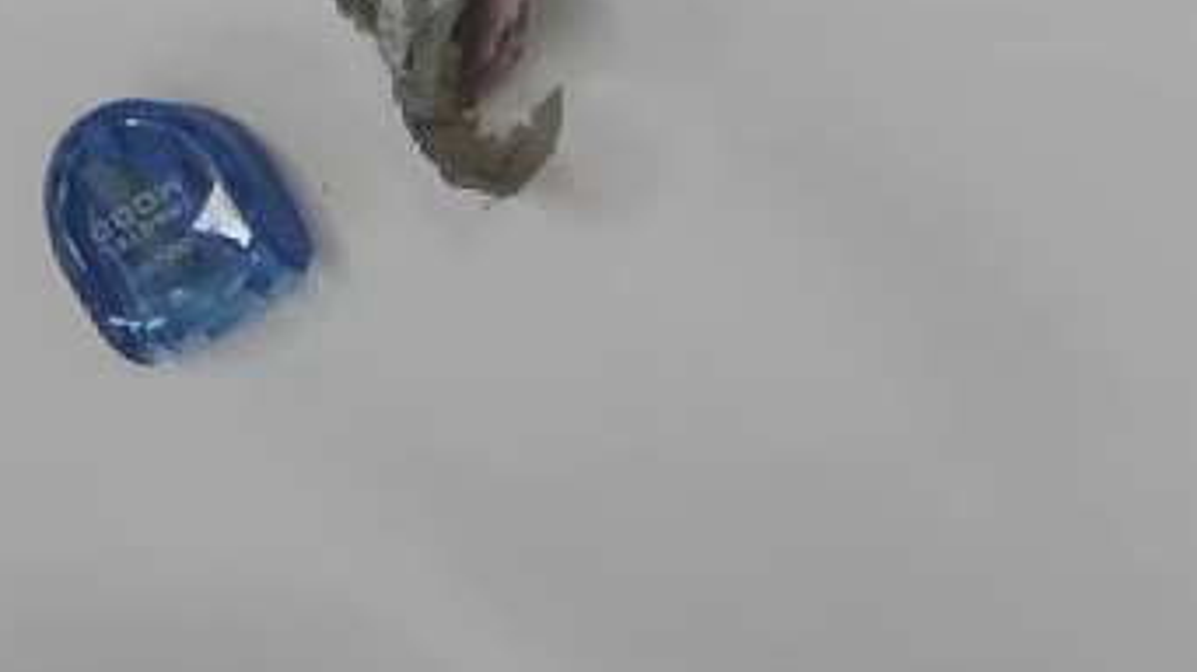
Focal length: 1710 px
Could you tell me the width of the blue pencil sharpener at (176, 229), in cm?

The breadth of the blue pencil sharpener at (176, 229) is about 3.8 cm.

